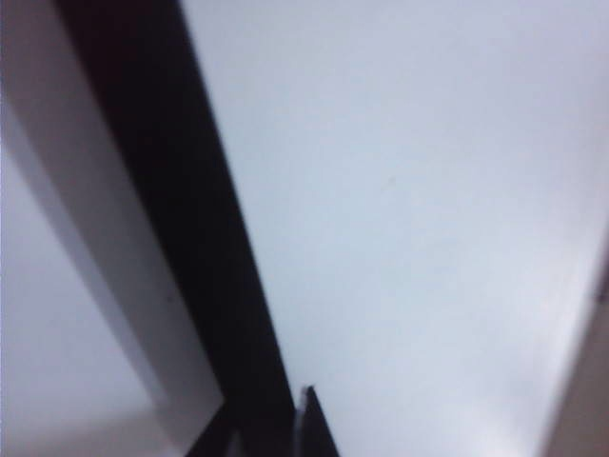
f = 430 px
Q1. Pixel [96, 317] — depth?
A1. 88 mm

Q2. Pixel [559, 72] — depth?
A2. 104 mm

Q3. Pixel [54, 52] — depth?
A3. 65 mm

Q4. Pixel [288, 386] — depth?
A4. 107 mm

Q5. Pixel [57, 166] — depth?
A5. 73 mm

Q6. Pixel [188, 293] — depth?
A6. 89 mm

